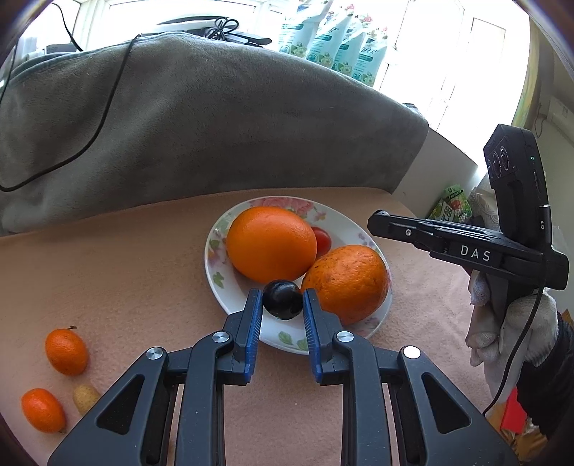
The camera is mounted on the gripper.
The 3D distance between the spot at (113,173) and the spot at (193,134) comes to 8.5 cm.
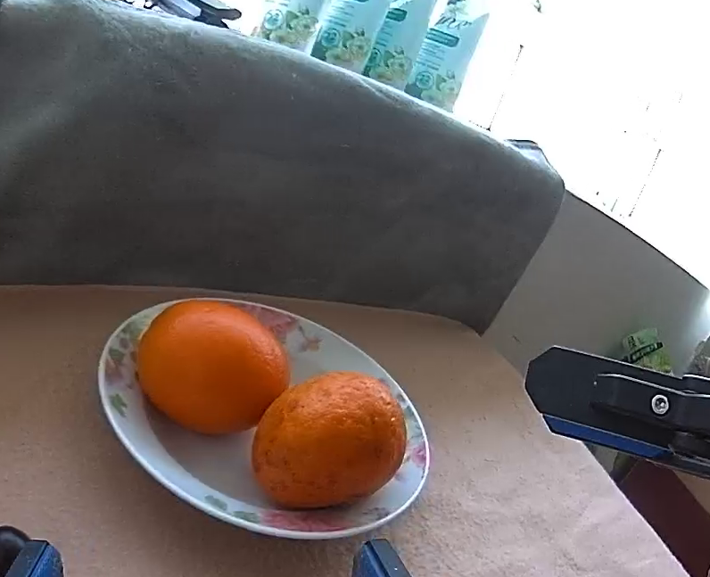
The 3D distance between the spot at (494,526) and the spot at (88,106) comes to 32.8 cm.
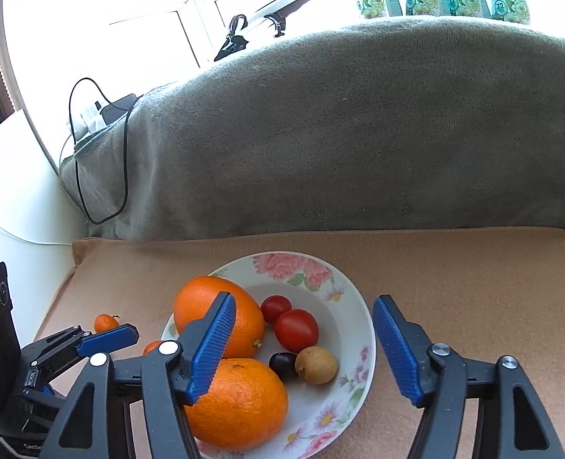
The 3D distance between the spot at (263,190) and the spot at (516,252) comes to 23.5 cm.
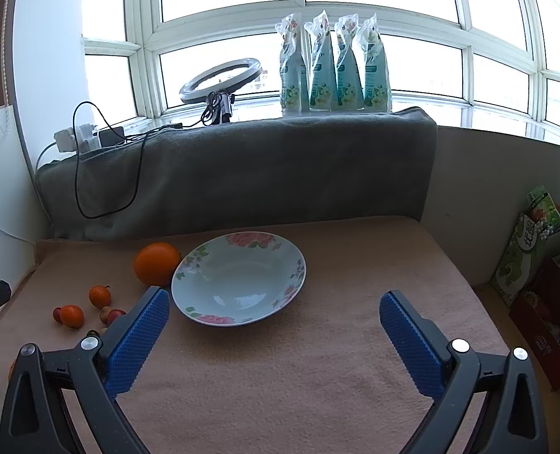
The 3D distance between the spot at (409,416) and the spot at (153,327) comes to 22.9 cm.
